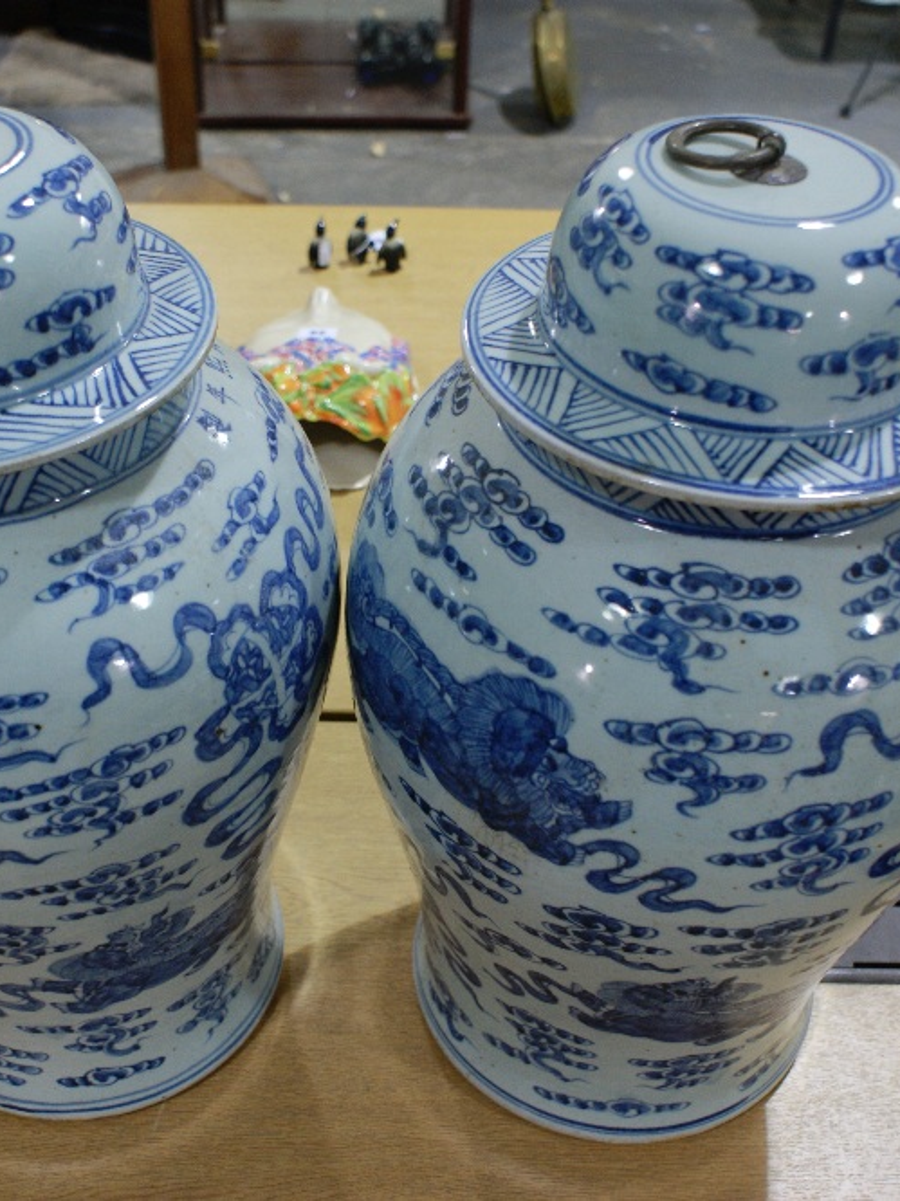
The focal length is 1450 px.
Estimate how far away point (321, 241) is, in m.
1.96
